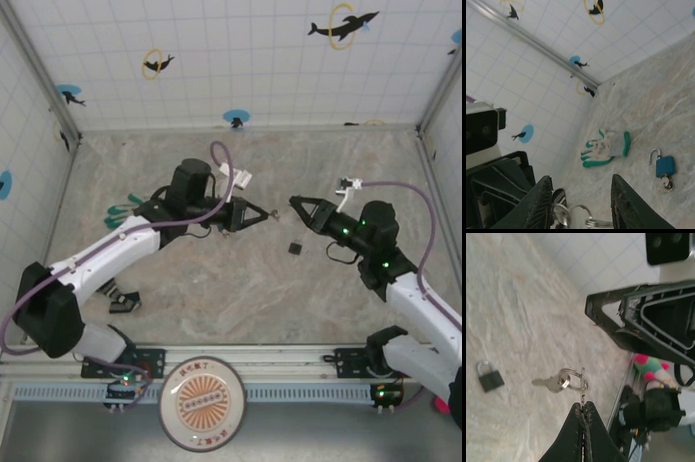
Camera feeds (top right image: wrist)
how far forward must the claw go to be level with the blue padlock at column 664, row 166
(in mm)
Estimated 208mm.
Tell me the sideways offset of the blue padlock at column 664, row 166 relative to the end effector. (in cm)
Close to 16cm right.
